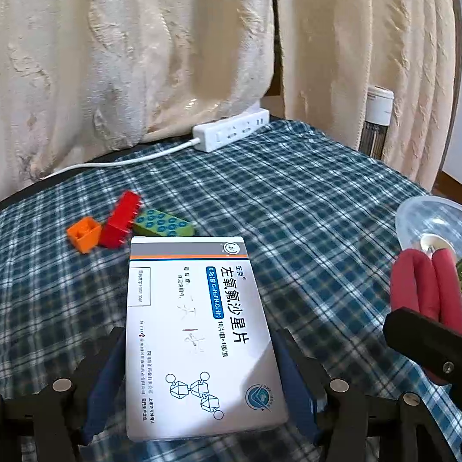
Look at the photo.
Q: Tell me how wide the white medicine box is. Use inches. Tell me briefly.
A: About 2.4 inches, judging by the image.
Q: Tell me: the white medicine box or the worktop, which is nearer the camera? Tell me briefly.
A: The white medicine box is nearer the lens.
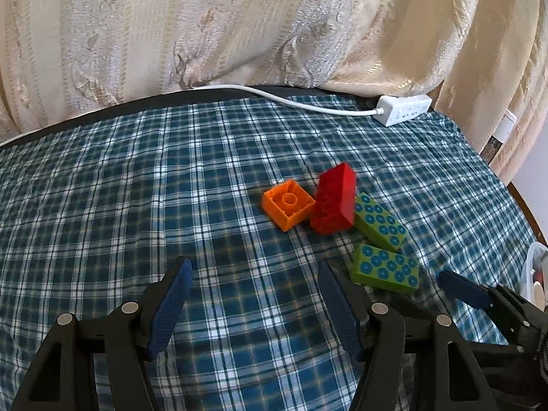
Q: Tell me how wide the orange square brick at (x=288, y=203) is. Use inches. Tell me briefly.
A: About 1.5 inches, judging by the image.
Q: Tell me: the white power strip or the orange square brick at (x=288, y=203), which is nearer the camera? Tell me briefly.
A: The orange square brick is nearer the lens.
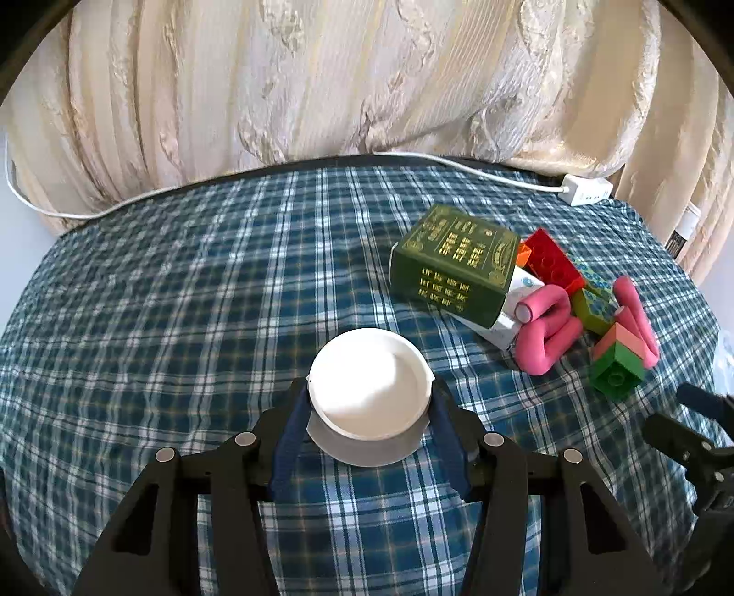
Q: Tell me how wide the white round cup-like lid is. Use inches. Tell me briefly.
A: About 1.9 inches, judging by the image.
Q: Tell me: the blue checked cloth or the green box, which is nearer the camera? Tell me briefly.
A: The green box is nearer the lens.
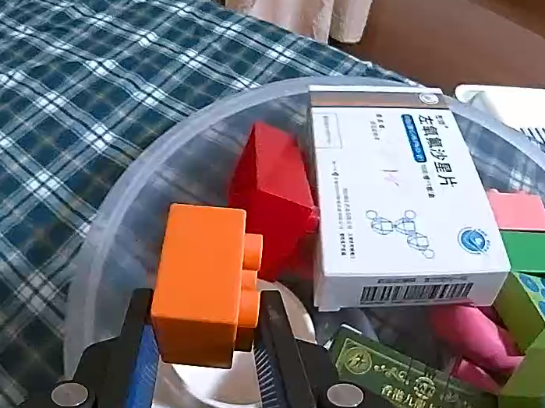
Q: Tell me how wide the orange toy brick is. Use inches. Tell me briefly.
A: About 1.0 inches, judging by the image.
